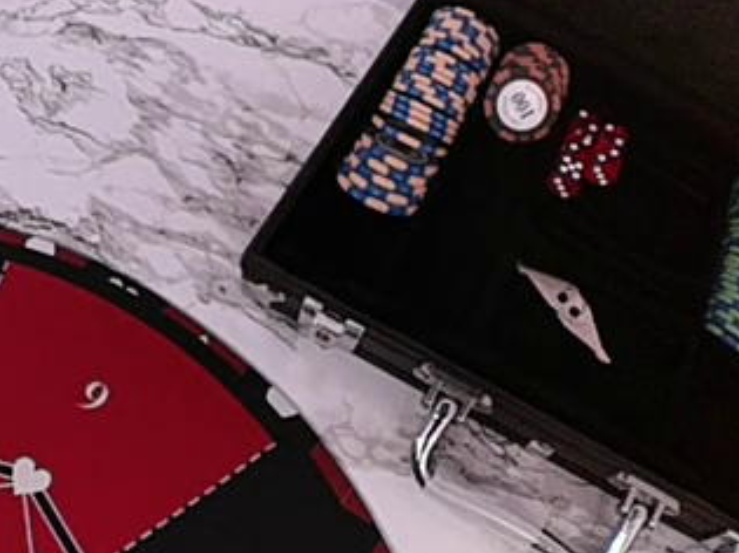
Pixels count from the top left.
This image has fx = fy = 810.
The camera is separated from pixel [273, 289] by 33.4 centimetres.
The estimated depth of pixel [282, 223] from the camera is 33.7 centimetres.
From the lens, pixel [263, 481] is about 31.3 centimetres away.
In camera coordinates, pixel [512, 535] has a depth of 31.8 centimetres.
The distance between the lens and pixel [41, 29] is 40.1 centimetres.
